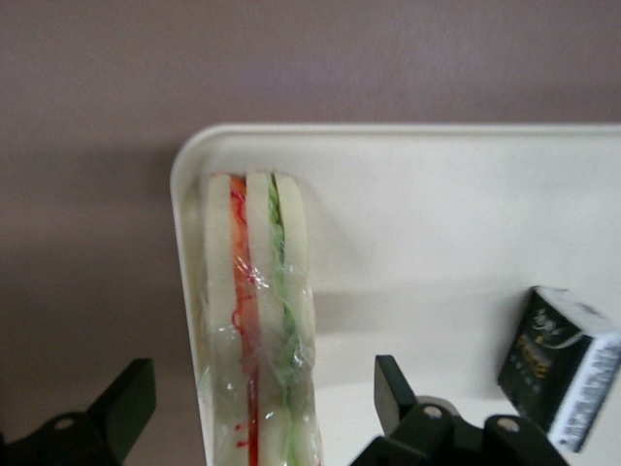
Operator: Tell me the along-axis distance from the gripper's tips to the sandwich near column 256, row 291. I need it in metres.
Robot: 0.013 m
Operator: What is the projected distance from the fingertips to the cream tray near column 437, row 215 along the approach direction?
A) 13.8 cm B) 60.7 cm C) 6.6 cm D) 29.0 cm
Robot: C) 6.6 cm
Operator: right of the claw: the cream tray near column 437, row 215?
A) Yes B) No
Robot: A) Yes
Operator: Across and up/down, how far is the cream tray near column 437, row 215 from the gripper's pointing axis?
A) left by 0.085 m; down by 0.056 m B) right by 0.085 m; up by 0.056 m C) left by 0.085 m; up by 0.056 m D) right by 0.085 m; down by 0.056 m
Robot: B) right by 0.085 m; up by 0.056 m
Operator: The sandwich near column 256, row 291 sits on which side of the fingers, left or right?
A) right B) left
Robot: B) left
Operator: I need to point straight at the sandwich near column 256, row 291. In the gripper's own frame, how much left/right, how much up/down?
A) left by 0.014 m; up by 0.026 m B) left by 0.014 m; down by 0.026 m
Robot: A) left by 0.014 m; up by 0.026 m
